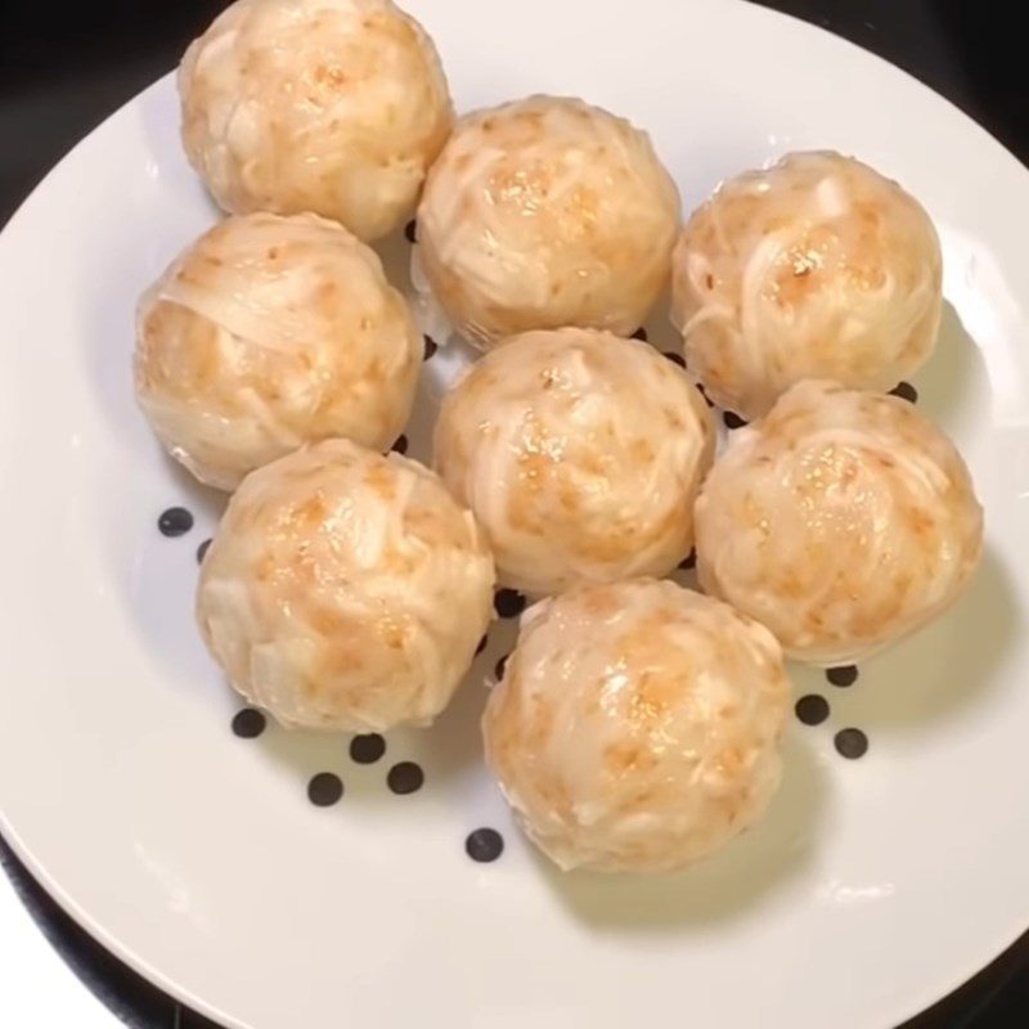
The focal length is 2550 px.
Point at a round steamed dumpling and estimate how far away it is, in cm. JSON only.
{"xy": [637, 726], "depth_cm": 40.7}
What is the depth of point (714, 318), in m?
0.450
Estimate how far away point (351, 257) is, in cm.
44.9
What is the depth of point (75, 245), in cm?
49.0
